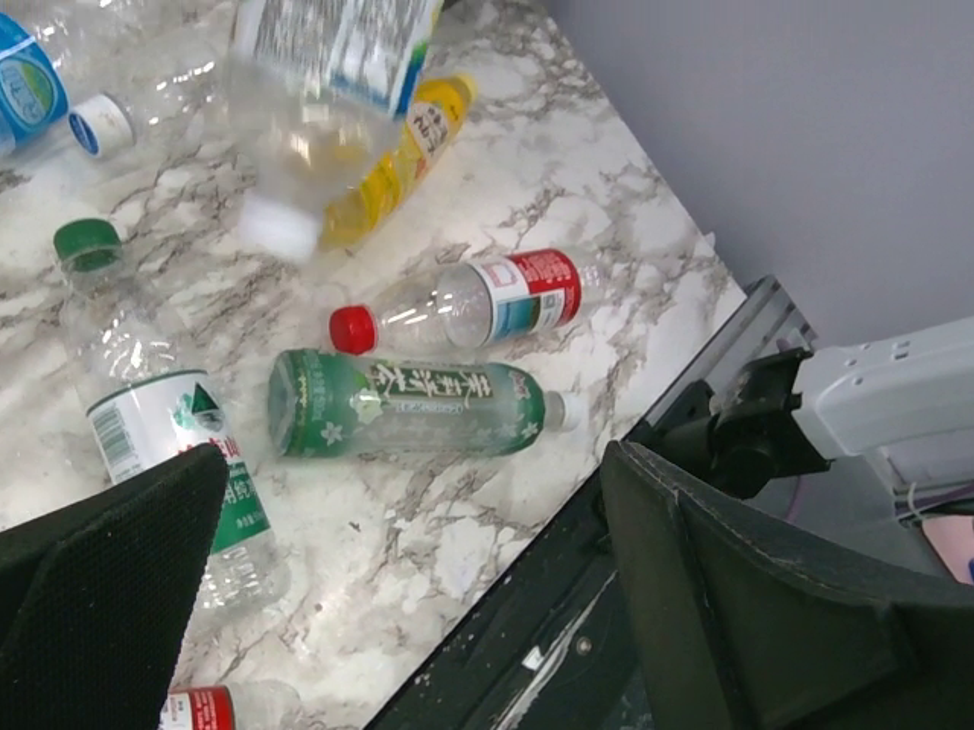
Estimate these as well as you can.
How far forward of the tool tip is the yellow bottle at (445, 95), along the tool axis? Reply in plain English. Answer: Estimated 0.410 m.
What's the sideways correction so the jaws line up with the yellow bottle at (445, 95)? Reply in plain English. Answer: It comes to 0.012 m to the right.
